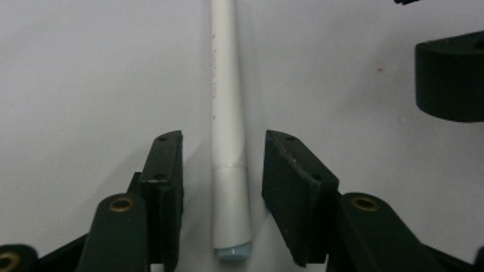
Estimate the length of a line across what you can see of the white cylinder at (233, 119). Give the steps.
Real size ≈ 1.3 cm
Edge pixels: (213, 120), (244, 119)
Apparent size = √((244 - 213)² + (120 - 119)²) = 31 px
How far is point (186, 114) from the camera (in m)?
0.130
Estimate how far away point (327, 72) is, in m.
0.147
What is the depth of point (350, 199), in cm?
6.5
